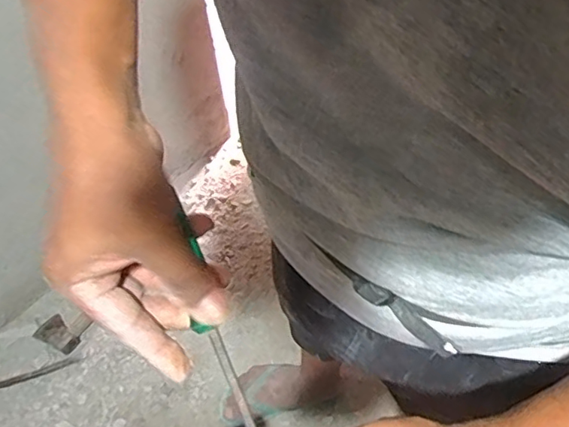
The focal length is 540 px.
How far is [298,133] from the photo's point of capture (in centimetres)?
24.3

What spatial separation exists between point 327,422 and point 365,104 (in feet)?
3.39

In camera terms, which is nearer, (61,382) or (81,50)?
(81,50)

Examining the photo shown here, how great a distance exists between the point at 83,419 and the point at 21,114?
2.097ft

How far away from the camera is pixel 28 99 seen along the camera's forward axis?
3.498 ft

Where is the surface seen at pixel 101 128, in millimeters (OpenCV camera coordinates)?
(-93, -43, 282)

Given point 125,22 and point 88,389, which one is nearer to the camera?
point 125,22

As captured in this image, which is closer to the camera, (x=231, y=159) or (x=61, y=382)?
(x=61, y=382)

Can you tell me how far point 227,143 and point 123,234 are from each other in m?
1.39

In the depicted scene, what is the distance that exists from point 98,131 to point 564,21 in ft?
0.72

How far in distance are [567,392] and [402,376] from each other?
0.21m

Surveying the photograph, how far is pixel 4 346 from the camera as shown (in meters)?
1.28

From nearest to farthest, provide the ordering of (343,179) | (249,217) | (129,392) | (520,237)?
(520,237) → (343,179) → (129,392) → (249,217)

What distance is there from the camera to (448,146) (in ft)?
0.70

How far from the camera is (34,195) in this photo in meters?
1.19

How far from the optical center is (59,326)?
130.1 centimetres

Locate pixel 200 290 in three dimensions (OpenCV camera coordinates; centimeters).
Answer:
(-4.6, 4.2, 30.2)

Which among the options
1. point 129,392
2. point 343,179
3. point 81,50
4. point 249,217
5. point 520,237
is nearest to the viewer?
point 520,237

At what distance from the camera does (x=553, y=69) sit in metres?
0.15

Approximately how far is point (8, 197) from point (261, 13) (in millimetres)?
1073

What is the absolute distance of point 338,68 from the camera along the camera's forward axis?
21.7 cm

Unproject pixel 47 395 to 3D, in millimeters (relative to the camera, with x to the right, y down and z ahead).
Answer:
(-515, 396, 1213)

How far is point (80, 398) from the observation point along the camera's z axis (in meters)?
1.20
